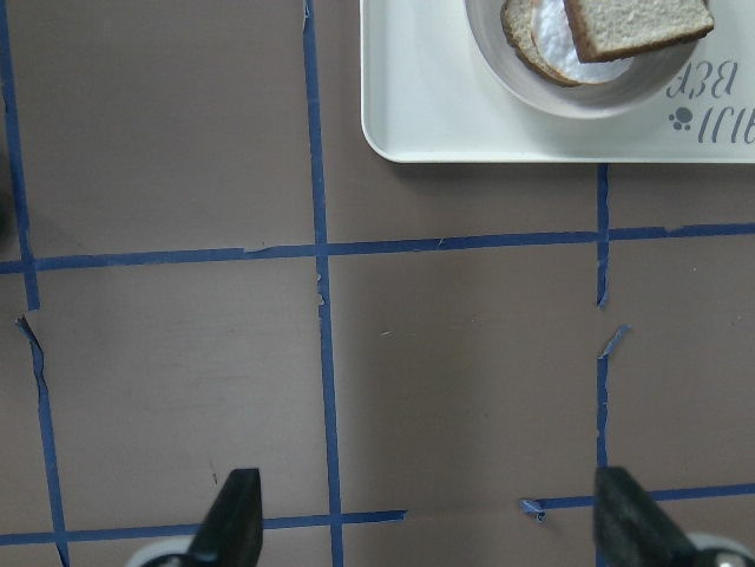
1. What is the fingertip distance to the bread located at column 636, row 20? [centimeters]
39.3
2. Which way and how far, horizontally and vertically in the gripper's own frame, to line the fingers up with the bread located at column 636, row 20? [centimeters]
right by 17.4, up by 22.4
